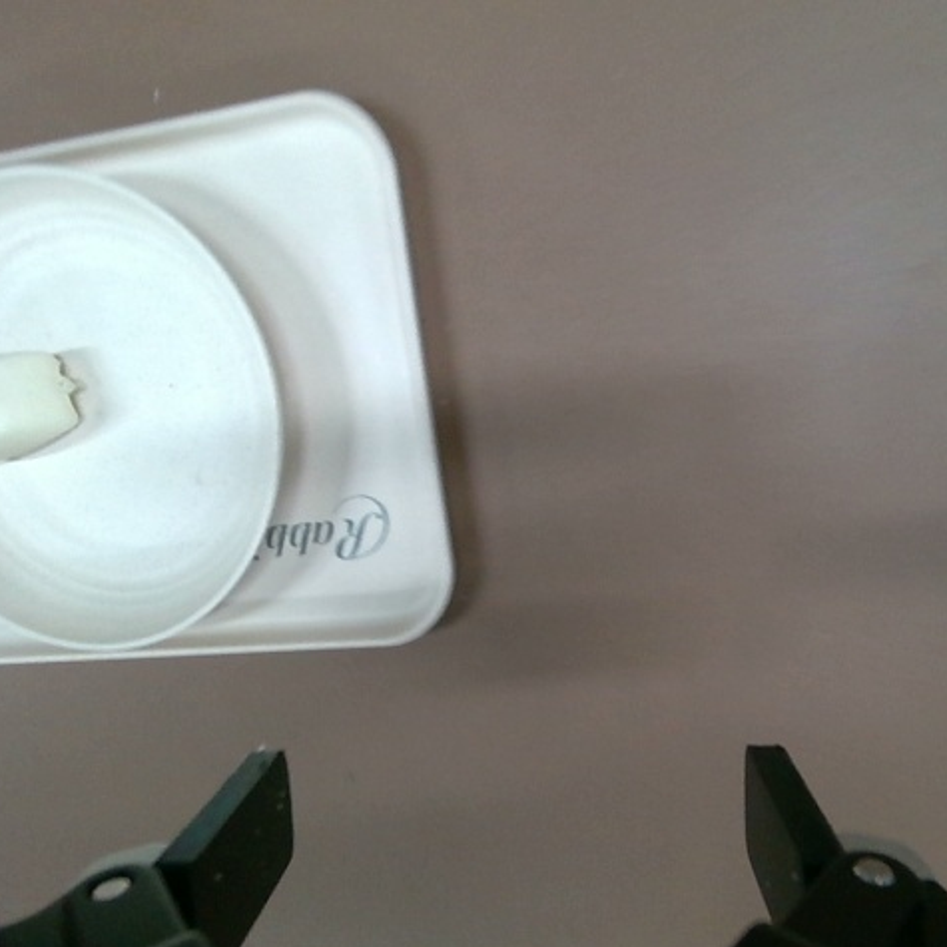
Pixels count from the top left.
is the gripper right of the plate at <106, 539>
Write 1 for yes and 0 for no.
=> 1
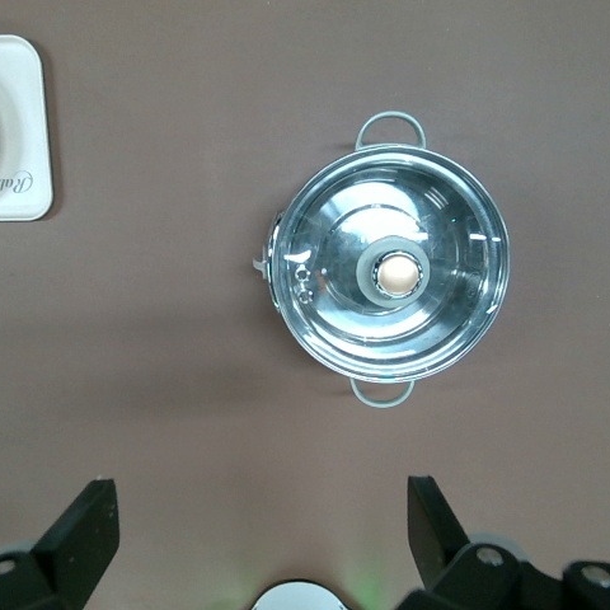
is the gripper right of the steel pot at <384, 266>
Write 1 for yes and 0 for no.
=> 0
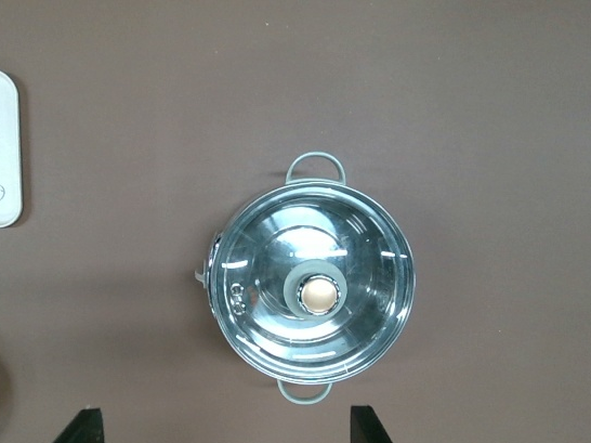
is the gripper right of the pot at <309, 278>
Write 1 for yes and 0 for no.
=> 0
